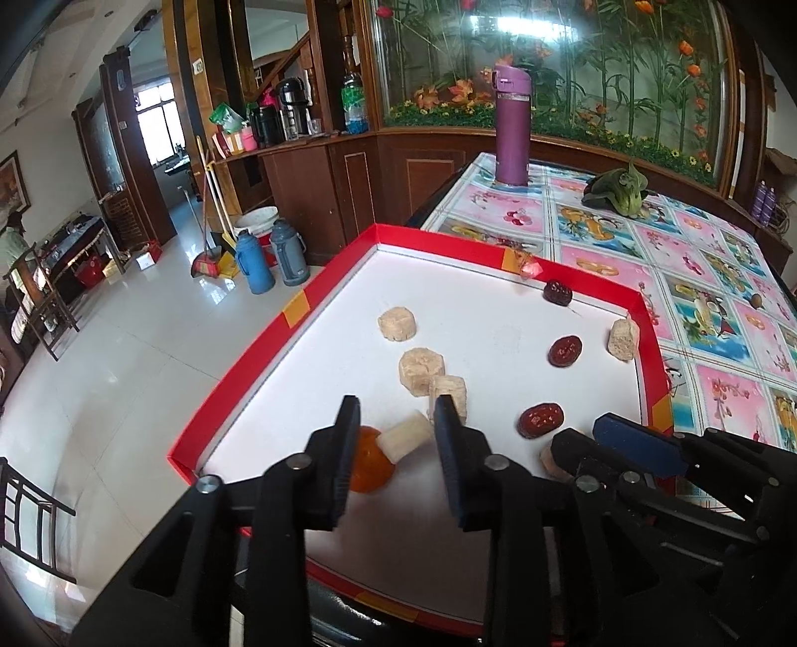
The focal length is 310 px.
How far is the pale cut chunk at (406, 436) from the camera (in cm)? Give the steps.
True size ≈ 1.4 cm
Edge pixels: (397, 423), (415, 450)
Apparent size = √((415 − 397)² + (450 − 423)²) = 32 px
Distance from the camera = focal length × true size / apparent size = 310 × 1.4 / 32 = 13.6 cm
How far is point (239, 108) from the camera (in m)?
1.378
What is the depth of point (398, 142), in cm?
122.4
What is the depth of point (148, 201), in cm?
224.1
